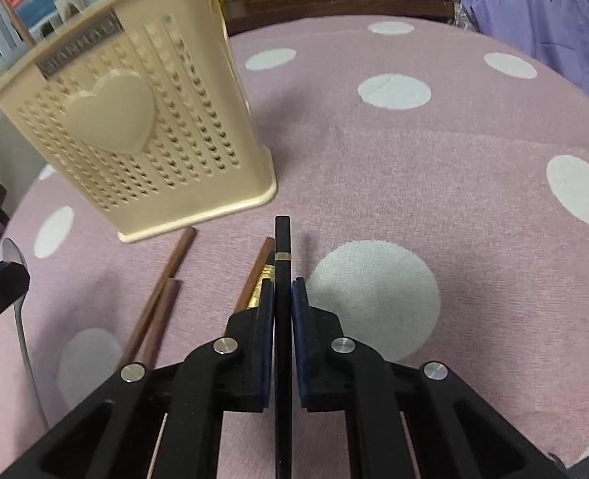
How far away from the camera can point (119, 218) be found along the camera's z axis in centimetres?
19.2

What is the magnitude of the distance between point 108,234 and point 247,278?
0.471ft

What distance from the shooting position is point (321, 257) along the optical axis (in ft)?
0.552

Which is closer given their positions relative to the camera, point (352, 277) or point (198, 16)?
point (198, 16)

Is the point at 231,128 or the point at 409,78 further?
the point at 409,78

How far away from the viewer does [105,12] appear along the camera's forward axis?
8.1cm

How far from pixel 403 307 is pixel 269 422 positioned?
0.282 ft

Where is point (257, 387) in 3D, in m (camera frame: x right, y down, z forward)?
(-0.009, 0.037, 0.067)

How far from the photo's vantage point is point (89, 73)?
10.2cm

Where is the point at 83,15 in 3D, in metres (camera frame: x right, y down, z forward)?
(-0.092, -0.095, 0.078)

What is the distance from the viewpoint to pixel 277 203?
0.650 feet

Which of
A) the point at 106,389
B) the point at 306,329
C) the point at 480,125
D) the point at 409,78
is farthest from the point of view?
the point at 409,78

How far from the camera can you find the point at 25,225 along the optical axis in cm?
27.8

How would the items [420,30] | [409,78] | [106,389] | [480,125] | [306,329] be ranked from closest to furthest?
[106,389] → [306,329] → [480,125] → [409,78] → [420,30]

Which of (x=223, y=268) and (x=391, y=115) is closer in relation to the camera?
(x=223, y=268)

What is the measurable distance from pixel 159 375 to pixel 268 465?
0.082 m

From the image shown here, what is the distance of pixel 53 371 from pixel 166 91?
21.4cm

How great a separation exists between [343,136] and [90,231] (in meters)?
0.240

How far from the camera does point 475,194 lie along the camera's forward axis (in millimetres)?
166

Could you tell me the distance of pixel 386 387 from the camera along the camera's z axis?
0.064 metres

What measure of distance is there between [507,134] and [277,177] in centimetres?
18.9

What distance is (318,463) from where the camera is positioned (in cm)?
10.8

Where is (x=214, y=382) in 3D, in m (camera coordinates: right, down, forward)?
(-0.019, 0.036, 0.066)
